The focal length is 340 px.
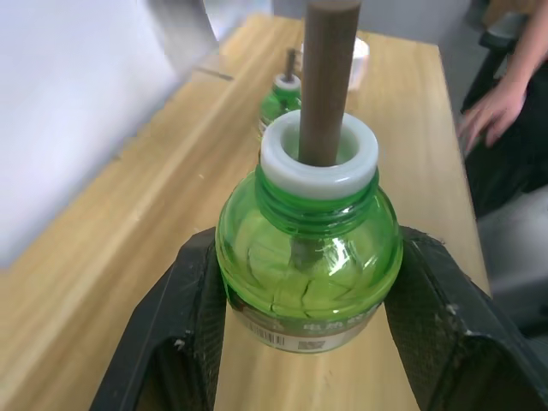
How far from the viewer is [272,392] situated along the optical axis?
16.0 cm

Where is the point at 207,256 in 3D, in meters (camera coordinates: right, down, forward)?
(-0.014, 0.012, 0.074)

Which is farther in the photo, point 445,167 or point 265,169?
point 445,167

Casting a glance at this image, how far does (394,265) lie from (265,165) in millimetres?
36

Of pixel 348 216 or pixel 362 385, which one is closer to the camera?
pixel 348 216

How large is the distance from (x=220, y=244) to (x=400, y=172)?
0.814ft

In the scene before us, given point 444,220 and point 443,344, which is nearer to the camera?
point 443,344

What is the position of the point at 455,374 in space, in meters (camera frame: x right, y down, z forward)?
(0.033, 0.031, 0.060)

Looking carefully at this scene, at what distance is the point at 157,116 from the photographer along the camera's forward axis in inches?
12.44

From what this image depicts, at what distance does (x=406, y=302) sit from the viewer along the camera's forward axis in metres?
0.075

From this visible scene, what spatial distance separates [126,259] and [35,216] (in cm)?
8.8

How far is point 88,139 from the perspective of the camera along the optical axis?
26.6 centimetres

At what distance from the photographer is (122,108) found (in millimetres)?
295

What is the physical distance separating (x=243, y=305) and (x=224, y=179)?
19.6 centimetres

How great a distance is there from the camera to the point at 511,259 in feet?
0.907

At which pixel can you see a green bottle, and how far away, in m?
[308, 257], 0.067 m

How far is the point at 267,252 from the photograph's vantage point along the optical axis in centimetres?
6.9

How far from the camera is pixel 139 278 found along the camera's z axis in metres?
0.196
